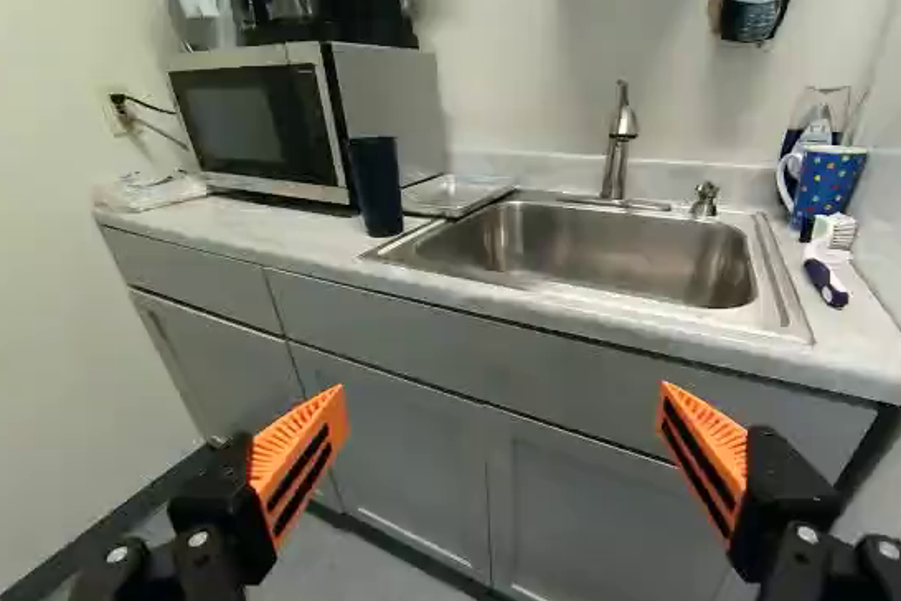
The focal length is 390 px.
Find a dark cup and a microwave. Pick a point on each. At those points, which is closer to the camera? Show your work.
Dark cup: at (372, 154), depth: about 62.5 cm
Microwave: at (276, 113), depth: about 74.1 cm
Compare the depths: 62.5 < 74.1
Answer: dark cup
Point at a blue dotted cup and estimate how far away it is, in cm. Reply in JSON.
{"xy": [830, 174], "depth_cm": 60.9}
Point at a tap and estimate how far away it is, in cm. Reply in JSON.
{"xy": [624, 121], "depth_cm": 61.5}
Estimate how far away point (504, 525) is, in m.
0.678
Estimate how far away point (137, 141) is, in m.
0.899
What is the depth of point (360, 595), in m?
0.856
